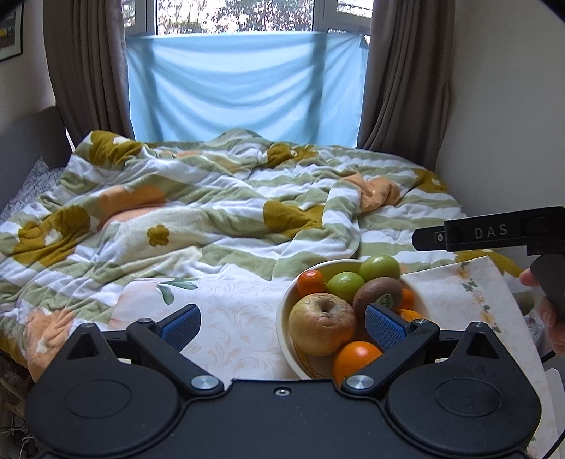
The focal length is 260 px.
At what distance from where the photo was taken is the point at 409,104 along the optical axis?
1094mm

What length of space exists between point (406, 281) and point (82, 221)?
90.0cm

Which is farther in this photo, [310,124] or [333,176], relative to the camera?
[310,124]

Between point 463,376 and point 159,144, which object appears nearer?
point 463,376

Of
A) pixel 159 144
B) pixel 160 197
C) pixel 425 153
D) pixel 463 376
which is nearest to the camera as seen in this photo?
pixel 463 376

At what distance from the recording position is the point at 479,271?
0.376m

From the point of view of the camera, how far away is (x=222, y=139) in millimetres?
1110

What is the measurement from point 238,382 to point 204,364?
0.778ft

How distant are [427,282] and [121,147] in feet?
3.338

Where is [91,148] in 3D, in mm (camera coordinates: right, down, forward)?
(-738, -381, 771)

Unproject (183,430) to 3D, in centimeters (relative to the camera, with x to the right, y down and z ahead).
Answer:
(-2.2, 4.0, 4.4)

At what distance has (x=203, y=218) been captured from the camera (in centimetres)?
68.7

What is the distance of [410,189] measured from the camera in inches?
36.67

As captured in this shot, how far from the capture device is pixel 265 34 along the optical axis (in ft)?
3.243

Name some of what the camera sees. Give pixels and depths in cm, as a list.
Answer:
- yellowish apple (321, 328): 23.8 cm
- kiwi (376, 291): 25.1 cm
- orange (355, 357): 21.9 cm
- flowered cloth (230, 318): 31.6 cm
- white bowl (283, 320): 28.2 cm
- rumpled striped blanket (212, 212): 70.3 cm

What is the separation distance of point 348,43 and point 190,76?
837mm

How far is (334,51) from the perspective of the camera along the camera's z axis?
1.060 meters

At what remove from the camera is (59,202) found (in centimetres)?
68.7
